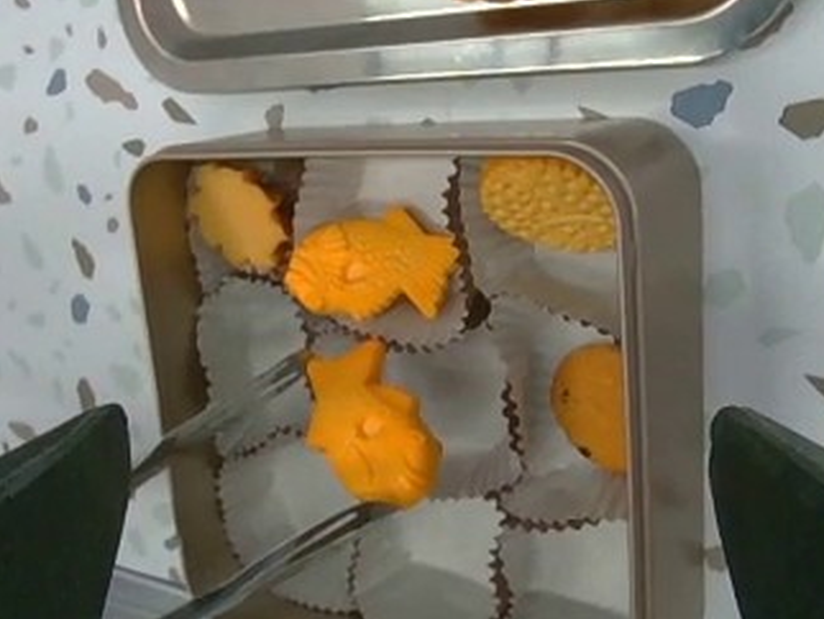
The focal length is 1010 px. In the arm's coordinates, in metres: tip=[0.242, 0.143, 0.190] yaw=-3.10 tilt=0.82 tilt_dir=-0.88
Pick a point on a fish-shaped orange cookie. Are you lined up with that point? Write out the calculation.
Fish-shaped orange cookie: pixel (369, 433)
Where the gripper would land if it went straight down: (755, 239)
Error right in the picture ≈ -0.099 m
Error up in the picture ≈ -0.062 m
Picture right, in the arm's axes = (cos(yaw), sin(yaw)) = (cos(-3.10), sin(-3.10)) = (-0.999, -0.042)
Picture up, in the arm's axes = (-sin(yaw), cos(yaw)) = (0.042, -0.999)
Move = error right × picture right + error up × picture up = -0.099 × (-0.999, -0.042) + (-0.062) × (0.042, -0.999) = (0.096, 0.066) m
Goal = tip + move = (0.242, 0.143) + (0.096, 0.066) = (0.338, 0.209) m
Length of the move = √(0.096² + 0.066²) = 0.116 m
Lined up (within 0.02 m)? 0.116 ≥ 0.02, so no
